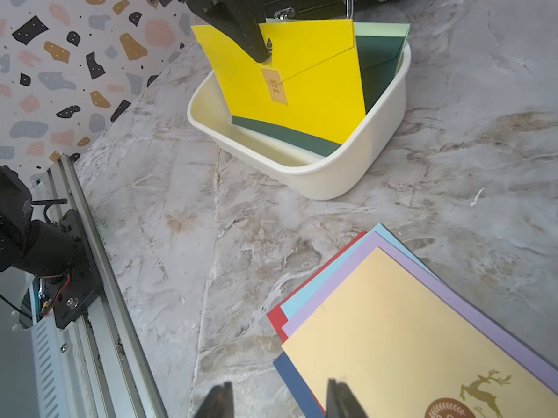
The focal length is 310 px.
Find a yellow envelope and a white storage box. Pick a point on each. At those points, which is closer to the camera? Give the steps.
Yellow envelope: pixel (300, 92), depth ≈ 30.6 cm
White storage box: pixel (322, 178), depth ≈ 26.6 cm
Depths: 26.6 < 30.6
Closer to the camera: white storage box
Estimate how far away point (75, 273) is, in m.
0.42
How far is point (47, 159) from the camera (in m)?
0.66
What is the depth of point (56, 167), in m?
0.65
